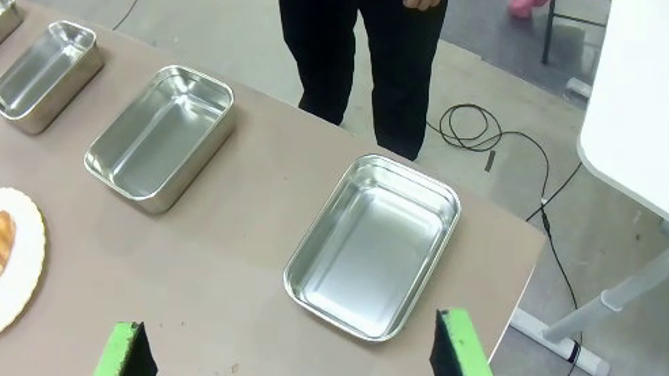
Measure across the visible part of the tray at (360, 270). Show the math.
Actual size ≈ 13.2 cm
Edge pixels: (317, 218), (429, 276)
Size in pixels = sqrt((429 - 317)^2 + (276 - 218)^2) = 126 px
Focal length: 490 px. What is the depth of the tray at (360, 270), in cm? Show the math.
Depth = focal length * actual size / size in pixels = 490 * 13.2 / 126 = 51.3 cm
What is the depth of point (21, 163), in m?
0.659
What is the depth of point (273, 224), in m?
0.560
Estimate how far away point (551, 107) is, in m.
1.587
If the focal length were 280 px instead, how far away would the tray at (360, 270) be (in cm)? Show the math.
Depth = focal length * actual size / size in pixels = 280 * 13.2 / 126 = 29.3 cm
